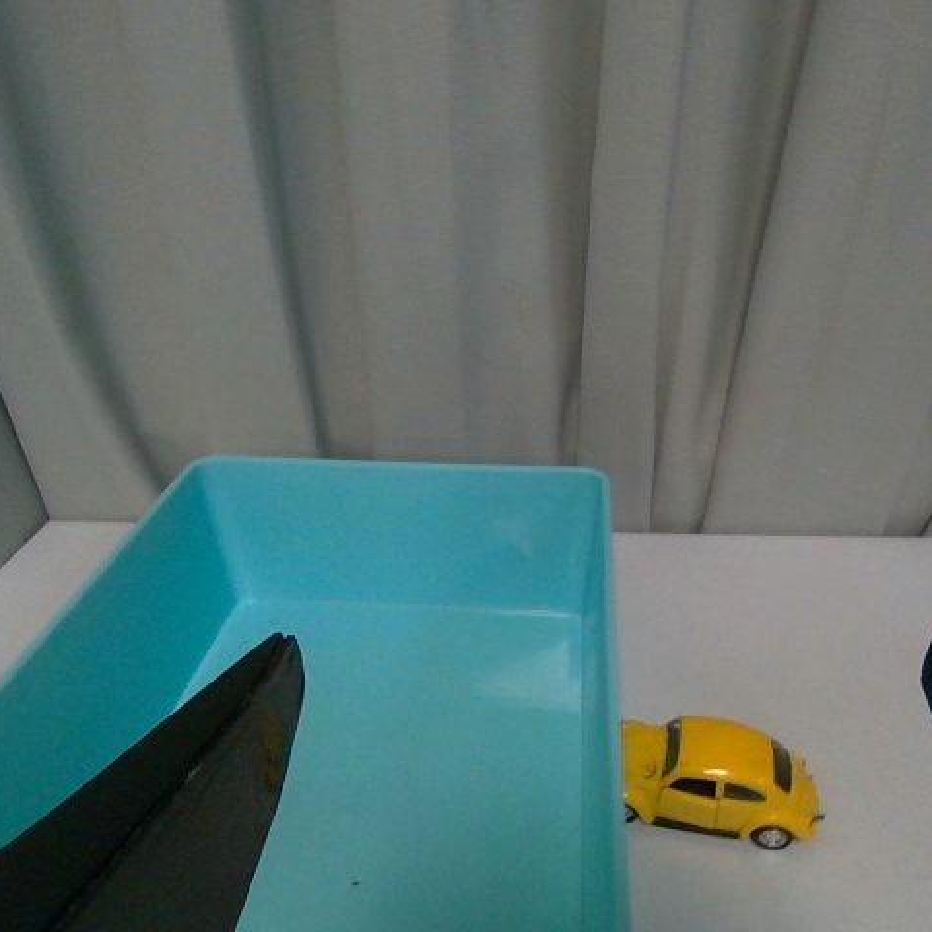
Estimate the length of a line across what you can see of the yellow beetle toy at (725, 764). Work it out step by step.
Actual size ≈ 5.0 cm
Edge pixels: (711, 831), (734, 723)
Size in the image = √((734 − 711)² + (831 − 723)²) = 110 px
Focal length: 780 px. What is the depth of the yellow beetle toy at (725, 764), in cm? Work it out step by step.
Distance from the camera = focal length × actual size / size in the image = 780 × 5.0 / 110 = 35.5 cm
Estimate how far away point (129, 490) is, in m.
0.541
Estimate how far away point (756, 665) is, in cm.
45.1
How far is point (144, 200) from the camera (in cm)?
43.7
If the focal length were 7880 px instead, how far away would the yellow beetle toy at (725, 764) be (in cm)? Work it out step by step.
Distance from the camera = focal length × actual size / size in the image = 7880 × 5.0 / 110 = 358.2 cm
